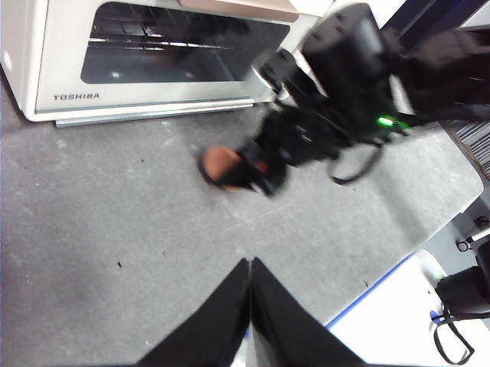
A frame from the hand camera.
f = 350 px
I want to know the distance between the gripper fingertips and the egg located at column 218, row 164. Use centimeters. Answer in a sentence.

I'd put it at 30 cm.

Distance and direction, both horizontal and vertical, from the gripper's aim to the oven located at column 31, row 62? Use centimeters. Tell me briefly.

About 17 cm left and 7 cm up.

From where this photo was taken, how far away is the oven located at column 31, row 62? Use centimeters. Answer in a sentence.

That's 26 cm.

